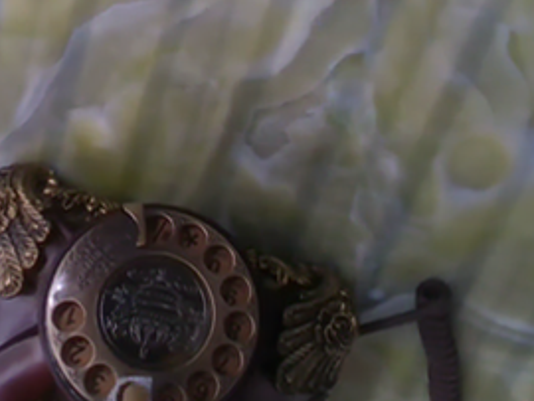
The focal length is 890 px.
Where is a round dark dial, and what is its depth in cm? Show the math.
Pixel: (149, 309)
Edges: (130, 264), (175, 363)
Size in the image = sqrt((175 - 130)**2 + (363 - 264)**2) = 109 px
True size ~ 4.1 cm
Distance from the camera = focal length * true size / size in the image = 890 * 4.1 / 109 = 33.5 cm
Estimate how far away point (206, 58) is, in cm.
38.3
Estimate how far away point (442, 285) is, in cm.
40.9
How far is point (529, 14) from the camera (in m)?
0.353
